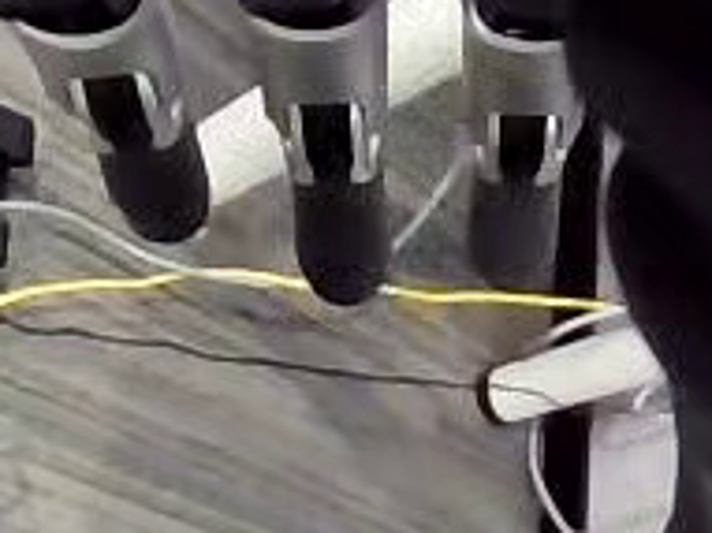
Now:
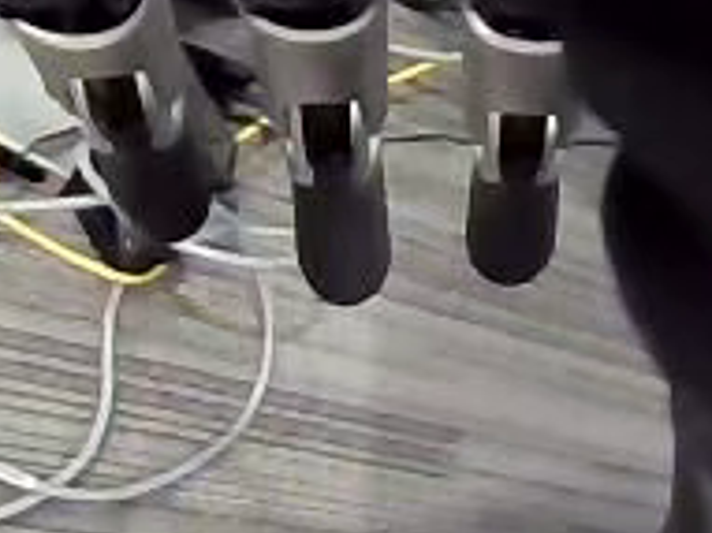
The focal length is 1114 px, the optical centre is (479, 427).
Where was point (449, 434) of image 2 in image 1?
out of view
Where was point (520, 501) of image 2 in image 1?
out of view
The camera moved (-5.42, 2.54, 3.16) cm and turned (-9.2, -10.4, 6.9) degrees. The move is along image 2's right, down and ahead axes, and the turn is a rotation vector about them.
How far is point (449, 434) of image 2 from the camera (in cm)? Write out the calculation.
Same point in image 1: out of view, so can't triangulate
Estimated depth: about 76.5 cm
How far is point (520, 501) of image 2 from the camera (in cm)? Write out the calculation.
Same point in image 1: out of view, so can't triangulate
Estimated depth: about 78.9 cm
